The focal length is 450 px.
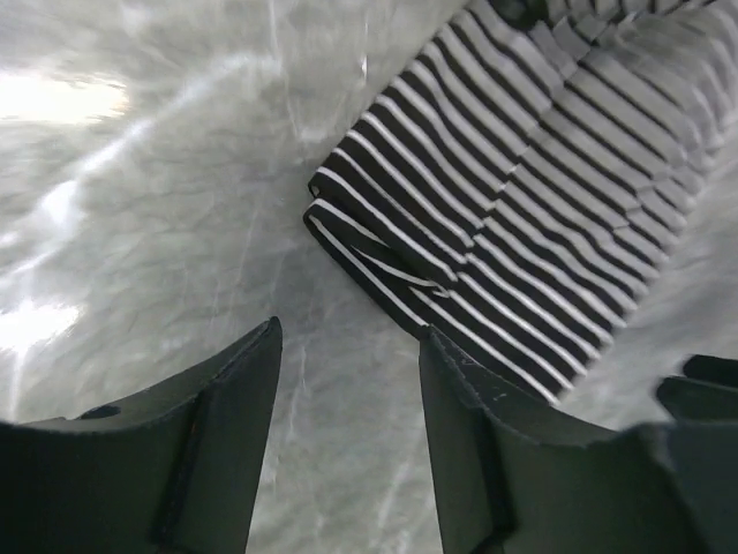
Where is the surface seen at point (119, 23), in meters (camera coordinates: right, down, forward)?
(-0.080, -0.083, 0.144)

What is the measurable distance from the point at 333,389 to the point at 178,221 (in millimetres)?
100

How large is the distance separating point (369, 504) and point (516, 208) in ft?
0.555

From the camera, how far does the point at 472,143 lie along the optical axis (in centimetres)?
20.6

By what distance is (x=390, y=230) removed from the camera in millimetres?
190

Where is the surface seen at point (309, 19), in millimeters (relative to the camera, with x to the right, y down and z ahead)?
(-21, -97, 167)

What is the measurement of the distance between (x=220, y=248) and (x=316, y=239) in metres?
0.038

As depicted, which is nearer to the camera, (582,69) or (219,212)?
(219,212)

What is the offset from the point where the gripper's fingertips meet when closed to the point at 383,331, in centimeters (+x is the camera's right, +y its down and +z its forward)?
(1.3, 0.7, 6.3)

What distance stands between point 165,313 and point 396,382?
4.37 inches

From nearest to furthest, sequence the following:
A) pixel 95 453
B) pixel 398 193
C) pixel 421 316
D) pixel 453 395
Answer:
1. pixel 95 453
2. pixel 453 395
3. pixel 398 193
4. pixel 421 316

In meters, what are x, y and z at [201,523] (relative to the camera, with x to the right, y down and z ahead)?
(-0.030, 0.045, 0.082)

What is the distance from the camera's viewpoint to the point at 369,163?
182 millimetres

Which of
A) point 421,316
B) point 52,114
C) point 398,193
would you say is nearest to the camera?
point 52,114

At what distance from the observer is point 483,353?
21.8cm

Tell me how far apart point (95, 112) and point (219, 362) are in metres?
0.102

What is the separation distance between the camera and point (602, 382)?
0.289 m

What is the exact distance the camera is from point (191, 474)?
7.7cm

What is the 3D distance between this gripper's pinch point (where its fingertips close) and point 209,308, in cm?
6.3

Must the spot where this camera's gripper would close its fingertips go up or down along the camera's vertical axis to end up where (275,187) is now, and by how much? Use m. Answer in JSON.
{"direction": "up", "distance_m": 0.054}

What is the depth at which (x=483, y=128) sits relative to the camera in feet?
0.680

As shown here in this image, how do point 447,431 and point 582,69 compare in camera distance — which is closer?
point 447,431

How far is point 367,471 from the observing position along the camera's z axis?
22.9cm

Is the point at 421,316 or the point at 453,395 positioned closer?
the point at 453,395

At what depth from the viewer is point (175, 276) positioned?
17.0 cm

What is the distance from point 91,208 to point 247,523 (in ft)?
0.376

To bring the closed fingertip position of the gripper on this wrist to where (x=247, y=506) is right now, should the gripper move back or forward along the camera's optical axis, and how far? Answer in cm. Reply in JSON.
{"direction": "back", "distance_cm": 3.7}
